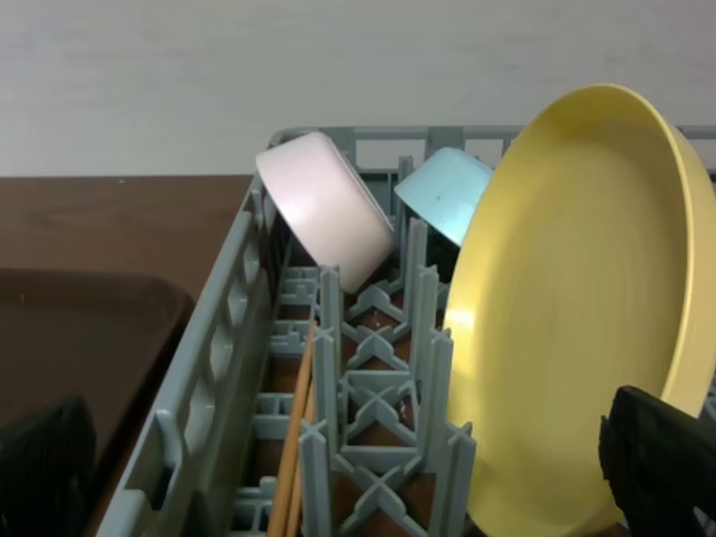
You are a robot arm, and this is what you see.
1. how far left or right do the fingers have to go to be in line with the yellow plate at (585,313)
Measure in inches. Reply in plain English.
The lateral move that lines the hand up with the yellow plate at (585,313) is 4.1 in to the right.
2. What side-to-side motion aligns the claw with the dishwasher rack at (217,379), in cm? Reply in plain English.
The lateral move that lines the hand up with the dishwasher rack at (217,379) is 5.8 cm to the left.
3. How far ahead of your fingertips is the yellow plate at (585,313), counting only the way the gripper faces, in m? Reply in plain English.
The fingertips would draw even with the yellow plate at (585,313) after a forward move of 0.117 m.
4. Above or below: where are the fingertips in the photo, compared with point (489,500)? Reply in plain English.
The fingertips appear above point (489,500) in the photo.
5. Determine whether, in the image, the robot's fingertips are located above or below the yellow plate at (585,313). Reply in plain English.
In the image, the robot's fingertips are below the yellow plate at (585,313).
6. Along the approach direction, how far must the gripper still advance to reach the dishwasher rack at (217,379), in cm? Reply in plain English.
Measured along the approach axis, the fingertips are short of the dishwasher rack at (217,379) by 12.3 cm.
